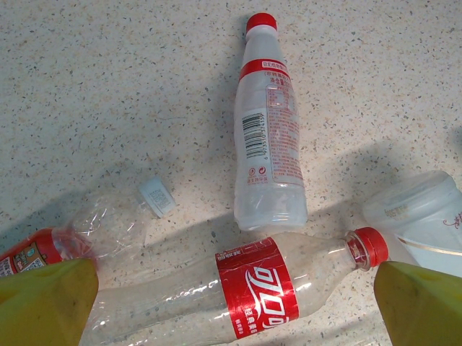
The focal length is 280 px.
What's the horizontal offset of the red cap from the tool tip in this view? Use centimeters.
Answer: 2.3 cm right
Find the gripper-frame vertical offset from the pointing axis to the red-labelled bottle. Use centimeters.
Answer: 7.8 cm down
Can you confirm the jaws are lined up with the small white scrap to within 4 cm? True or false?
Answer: false
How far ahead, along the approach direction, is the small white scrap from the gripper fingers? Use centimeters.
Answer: 11.5 cm
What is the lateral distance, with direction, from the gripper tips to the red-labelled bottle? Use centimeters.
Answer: 1.2 cm right
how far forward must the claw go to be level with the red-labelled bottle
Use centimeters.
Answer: 6.1 cm
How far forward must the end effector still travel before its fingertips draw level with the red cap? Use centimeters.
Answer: 23.4 cm
